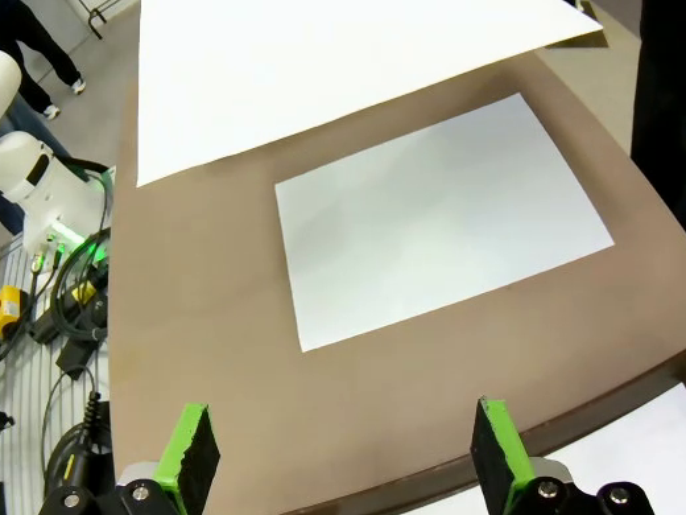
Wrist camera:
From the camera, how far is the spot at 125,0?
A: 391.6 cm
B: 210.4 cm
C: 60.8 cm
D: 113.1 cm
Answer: A: 391.6 cm
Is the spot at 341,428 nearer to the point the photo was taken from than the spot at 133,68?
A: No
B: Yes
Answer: B: Yes
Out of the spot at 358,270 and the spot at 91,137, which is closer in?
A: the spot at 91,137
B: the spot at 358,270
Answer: B: the spot at 358,270
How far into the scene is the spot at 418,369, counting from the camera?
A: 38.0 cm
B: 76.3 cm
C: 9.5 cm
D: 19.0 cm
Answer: A: 38.0 cm
